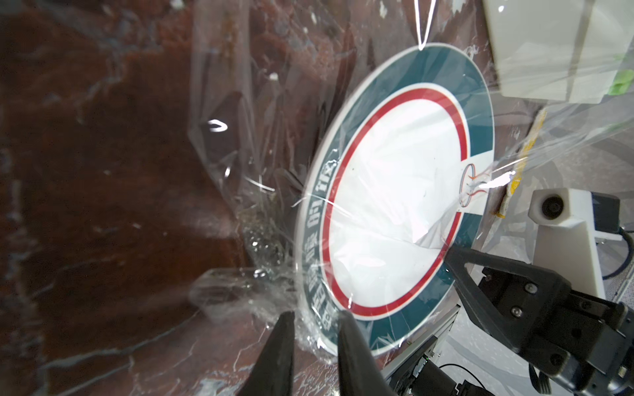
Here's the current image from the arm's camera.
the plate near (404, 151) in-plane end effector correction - 2.2 inches to the right / 1.9 inches up.
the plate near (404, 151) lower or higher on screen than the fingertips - Higher.
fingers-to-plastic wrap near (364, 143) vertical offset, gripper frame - 2.4 inches up.
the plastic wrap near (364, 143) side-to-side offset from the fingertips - 1.0 inches to the right.
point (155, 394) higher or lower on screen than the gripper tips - Lower.
